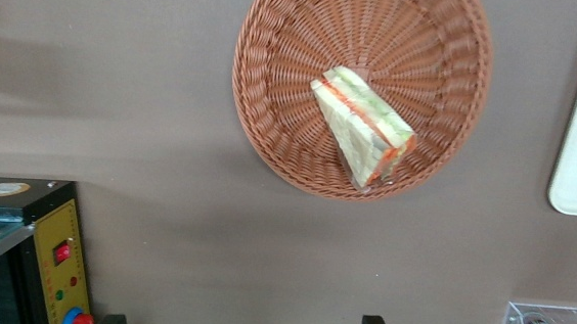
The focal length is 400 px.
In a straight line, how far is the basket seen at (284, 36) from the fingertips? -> 408 mm
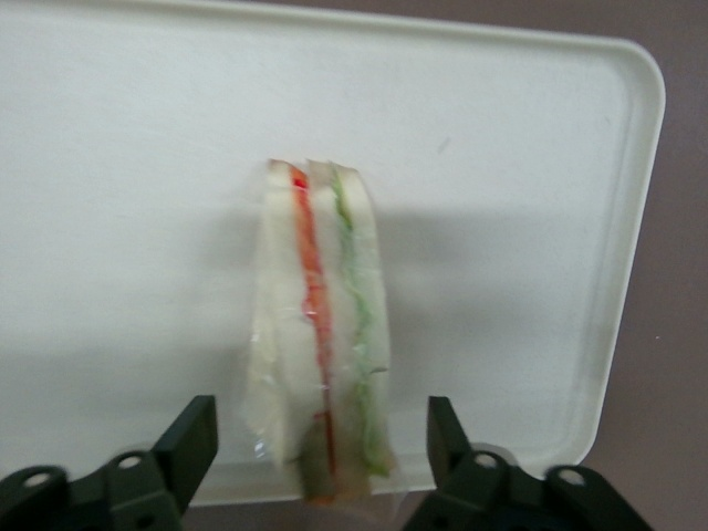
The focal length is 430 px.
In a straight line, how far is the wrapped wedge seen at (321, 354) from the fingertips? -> 22 mm
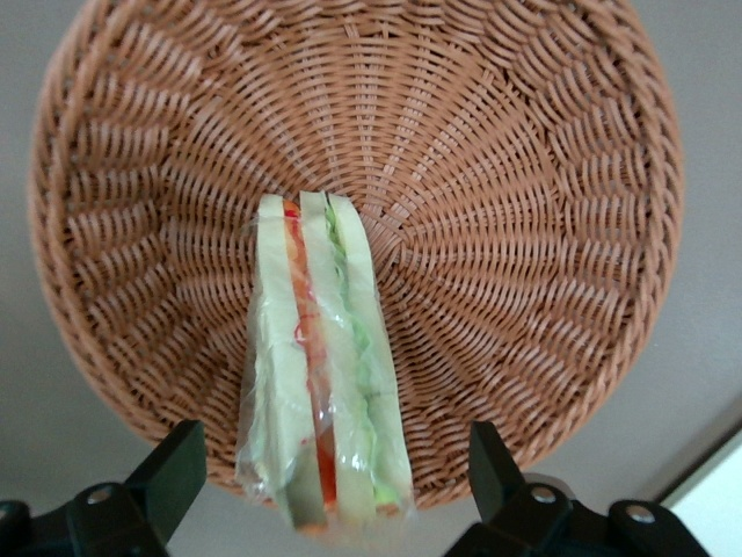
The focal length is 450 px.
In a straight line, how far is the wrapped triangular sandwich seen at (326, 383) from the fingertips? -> 17 mm
